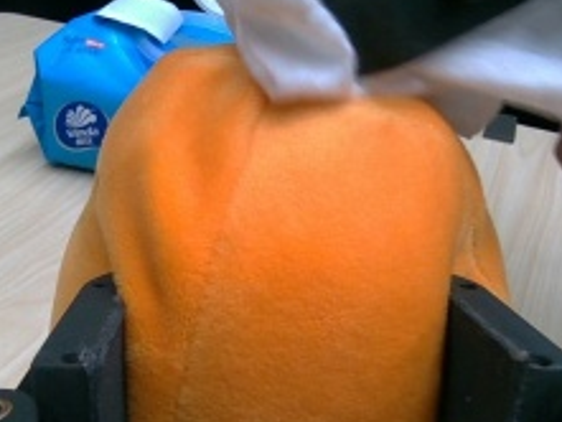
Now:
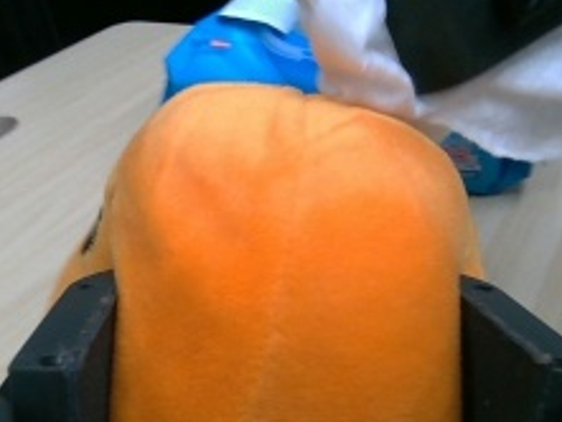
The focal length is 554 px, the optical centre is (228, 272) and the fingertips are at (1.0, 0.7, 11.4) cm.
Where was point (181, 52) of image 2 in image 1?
[51, 48]
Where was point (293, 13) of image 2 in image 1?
[171, 23]
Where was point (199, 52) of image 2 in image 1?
[72, 49]
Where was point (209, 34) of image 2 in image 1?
[84, 33]
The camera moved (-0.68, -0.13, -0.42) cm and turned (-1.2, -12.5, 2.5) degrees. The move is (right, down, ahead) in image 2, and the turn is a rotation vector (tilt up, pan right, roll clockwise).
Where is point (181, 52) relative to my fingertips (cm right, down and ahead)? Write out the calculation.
Match in image 1: (51, 48)
Lens distortion: small, but there's too little parallax to triangulate reliably
Depth by eye ≈ 31.9 cm
Right of the camera = (x − centre x) × depth ÷ focal length = (181 − 228) × 31.9 ÷ 554 = -2.7 cm
Down from the camera = (y − centre y) × depth ÷ focal length = (52 − 272) × 31.9 ÷ 554 = -12.7 cm
From the fingertips = (right, down, depth) − fingertips = (-2.7, -12.7, 31.9) − (1.0, 0.7, 11.4) = (-3.7, -13.4, 20.5) cm
Between the fingers? no
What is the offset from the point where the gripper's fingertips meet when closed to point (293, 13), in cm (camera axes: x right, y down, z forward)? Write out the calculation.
Match in image 1: (171, 23)
Lens distortion: small, but there's too little parallax to triangulate reliably
Depth by eye ≈ 32.6 cm
Right of the camera = (x − centre x) × depth ÷ focal length = (293 − 228) × 32.6 ÷ 554 = 3.8 cm
Down from the camera = (y − centre y) × depth ÷ focal length = (13 − 272) × 32.6 ÷ 554 = -15.2 cm
From the fingertips = (right, down, depth) − fingertips = (3.8, -15.2, 32.6) − (1.0, 0.7, 11.4) = (2.8, -15.9, 21.2) cm
Between the fingers? no
